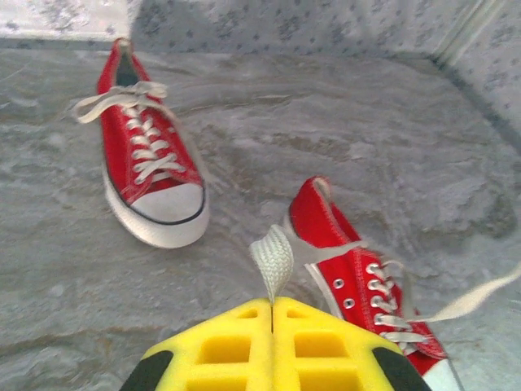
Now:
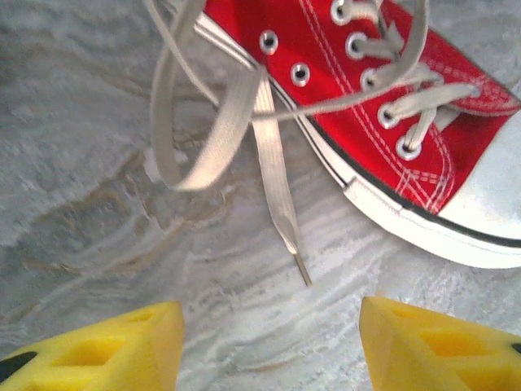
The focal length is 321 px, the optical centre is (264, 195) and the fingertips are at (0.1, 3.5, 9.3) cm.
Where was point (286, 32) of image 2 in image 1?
[347, 283]
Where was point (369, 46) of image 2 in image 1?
[381, 304]
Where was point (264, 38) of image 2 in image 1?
[336, 281]
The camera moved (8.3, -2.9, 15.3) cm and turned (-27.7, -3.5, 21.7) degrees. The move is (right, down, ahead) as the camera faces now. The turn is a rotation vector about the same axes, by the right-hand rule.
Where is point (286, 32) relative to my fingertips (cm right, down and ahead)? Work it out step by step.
In image 1: (347, 283)
Lens distortion: small
With the camera's turn undone = (347, 283) rotated by (27.7, 3.5, -21.7) degrees = (367, 86)
Parallax in x = 367 - 286 = 81 px
Pixels from centre = 367 - 264 = 103 px
Depth = (focal length · move right - pixels from centre · move ahead) / parallax = (321 · 8.3 - 103 · 15.3) / 81 = (2664.3 - 1575.9) / 81 = 1088.4 / 81 = 13.4 cm
Right of the camera = (x - centre x) · depth / focal length = (286 - 264) · 13.4 / 321 = 0.9 cm
Down from the camera = (y - centre y) · depth / focal length = (32 - 195) · 13.4 / 321 = -6.8 cm
From the fingertips = (right, down, depth) - fingertips = (0.9, -6.8, 13.4) - (0.1, 3.5, 9.3) = (0.8, -10.3, 4.1) cm
Between the fingers? no
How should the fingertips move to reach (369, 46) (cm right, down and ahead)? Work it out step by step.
In image 1: (381, 304)
Lens distortion: small
With the camera's turn undone = (381, 304) rotated by (27.7, 3.5, -21.7) degrees = (405, 93)
Parallax in y = 93 - 46 = 47 px
Pixels from centre = 93 - 195 = -102 px
Depth = (focal length · move down - pixels from centre · move ahead) / parallax = (321 · (-2.9) - (-102) · 15.3) / 47 = (-930.9 - (-1560.6)) / 47 = 629.7 / 47 = 13.4 cm
Right of the camera = (x - centre x) · depth / focal length = (369 - 264) · 13.4 / 321 = 4.4 cm
Down from the camera = (y - centre y) · depth / focal length = (46 - 195) · 13.4 / 321 = -6.2 cm
From the fingertips = (right, down, depth) - fingertips = (4.4, -6.2, 13.4) - (0.1, 3.5, 9.3) = (4.3, -9.7, 4.1) cm
Between the fingers? no
